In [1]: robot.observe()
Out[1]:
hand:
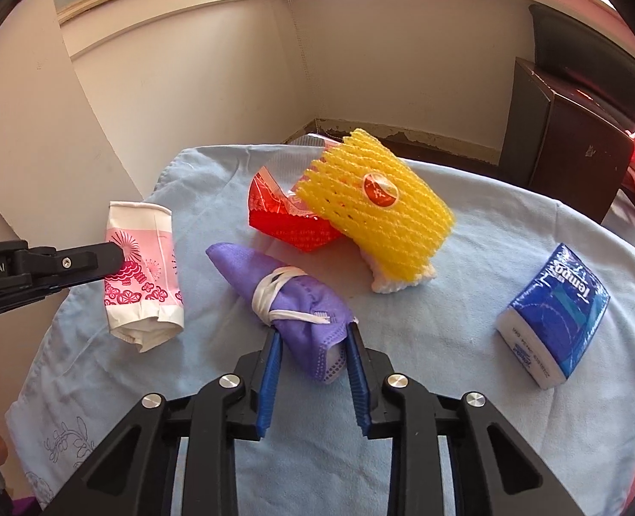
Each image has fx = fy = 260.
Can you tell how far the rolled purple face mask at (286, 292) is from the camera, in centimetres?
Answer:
12.6 cm.
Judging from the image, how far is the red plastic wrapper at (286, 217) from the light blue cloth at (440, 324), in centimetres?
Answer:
10.4 cm.
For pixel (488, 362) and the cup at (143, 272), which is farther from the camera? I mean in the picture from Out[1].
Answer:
The cup at (143, 272).
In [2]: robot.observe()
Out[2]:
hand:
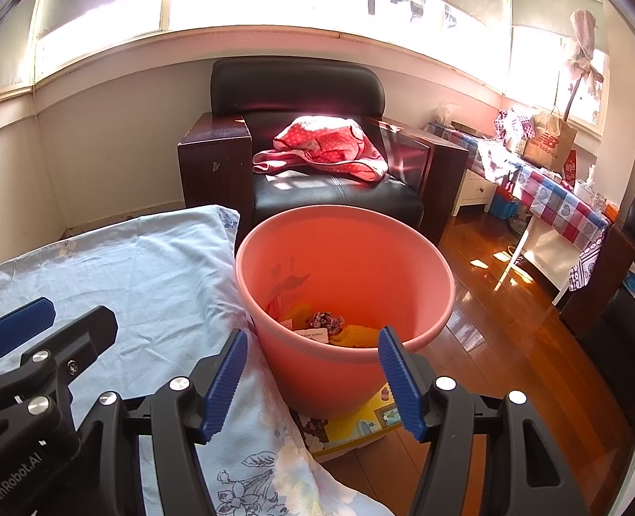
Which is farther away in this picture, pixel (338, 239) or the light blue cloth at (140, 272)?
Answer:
Pixel (338, 239).
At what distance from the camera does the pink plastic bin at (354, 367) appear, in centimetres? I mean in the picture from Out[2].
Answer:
18.6 cm.
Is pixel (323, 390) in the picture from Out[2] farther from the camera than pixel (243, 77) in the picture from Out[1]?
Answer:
No.
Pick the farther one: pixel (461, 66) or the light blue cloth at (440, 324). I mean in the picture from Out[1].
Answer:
Pixel (461, 66).
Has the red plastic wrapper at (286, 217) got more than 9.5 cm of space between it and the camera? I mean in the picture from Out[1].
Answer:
Yes.
